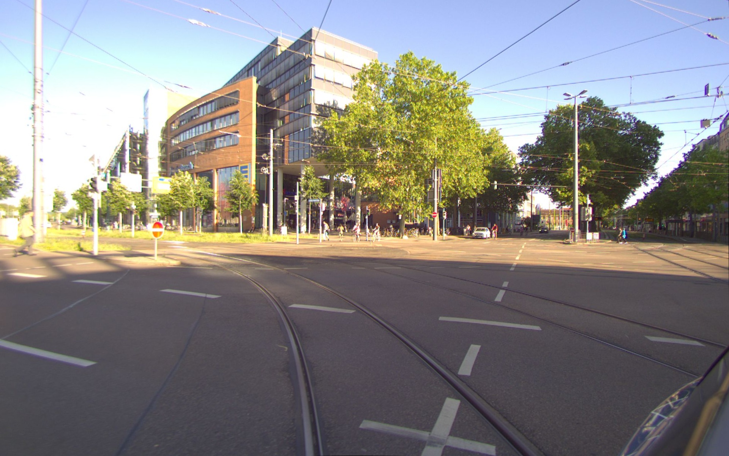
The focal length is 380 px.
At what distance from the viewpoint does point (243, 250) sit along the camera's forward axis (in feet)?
64.2

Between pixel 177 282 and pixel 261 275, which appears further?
pixel 261 275

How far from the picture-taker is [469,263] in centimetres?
1455

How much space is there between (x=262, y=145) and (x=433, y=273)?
54.9m

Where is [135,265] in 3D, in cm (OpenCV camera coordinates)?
(-683, 121, 1147)

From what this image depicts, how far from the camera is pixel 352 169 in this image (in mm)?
40037

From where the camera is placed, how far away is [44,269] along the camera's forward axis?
402 inches

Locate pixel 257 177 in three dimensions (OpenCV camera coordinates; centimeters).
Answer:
(-1696, -741, 6238)

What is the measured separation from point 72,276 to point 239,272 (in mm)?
3928

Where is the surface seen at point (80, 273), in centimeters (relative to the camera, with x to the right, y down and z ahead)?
(-709, 123, 958)

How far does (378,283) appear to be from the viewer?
30.5 ft

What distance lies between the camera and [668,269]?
13.1 metres

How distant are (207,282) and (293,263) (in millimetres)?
4761

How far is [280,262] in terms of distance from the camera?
14.2 m

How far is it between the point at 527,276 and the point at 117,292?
34.1 feet

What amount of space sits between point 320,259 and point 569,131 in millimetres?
49015

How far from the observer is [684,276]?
37.7 ft

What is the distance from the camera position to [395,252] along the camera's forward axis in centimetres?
1908

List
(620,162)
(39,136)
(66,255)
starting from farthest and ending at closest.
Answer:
(620,162), (39,136), (66,255)

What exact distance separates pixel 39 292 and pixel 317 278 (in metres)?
5.82

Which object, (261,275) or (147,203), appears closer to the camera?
(261,275)

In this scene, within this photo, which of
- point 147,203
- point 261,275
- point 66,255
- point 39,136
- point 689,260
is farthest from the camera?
point 147,203

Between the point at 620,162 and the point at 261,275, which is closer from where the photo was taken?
the point at 261,275
